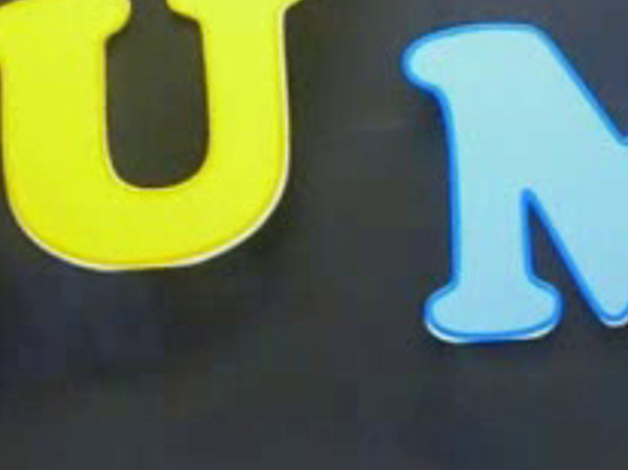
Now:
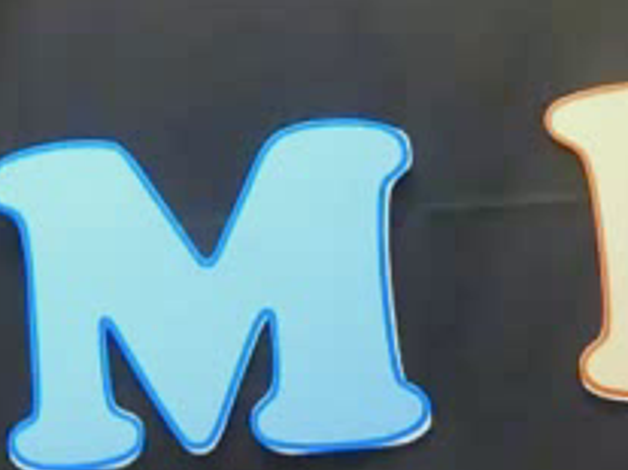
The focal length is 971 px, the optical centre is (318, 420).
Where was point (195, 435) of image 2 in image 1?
[611, 307]
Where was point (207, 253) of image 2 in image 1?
[626, 132]
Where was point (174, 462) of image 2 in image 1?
[588, 334]
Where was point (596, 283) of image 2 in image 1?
out of view
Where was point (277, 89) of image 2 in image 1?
out of view
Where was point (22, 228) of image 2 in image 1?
[444, 103]
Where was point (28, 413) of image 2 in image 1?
[448, 282]
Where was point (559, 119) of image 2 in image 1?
out of view
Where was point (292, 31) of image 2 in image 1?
out of view
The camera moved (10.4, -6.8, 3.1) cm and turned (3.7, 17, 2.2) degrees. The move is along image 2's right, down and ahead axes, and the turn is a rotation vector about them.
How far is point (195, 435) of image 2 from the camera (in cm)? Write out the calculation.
Same point in image 1: (611, 307)
Lens distortion: too large to triangulate
Depth ≈ 75.8 cm
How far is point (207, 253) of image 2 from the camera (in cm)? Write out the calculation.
Same point in image 1: (626, 132)
Lens distortion: too large to triangulate
Depth ≈ 74.7 cm
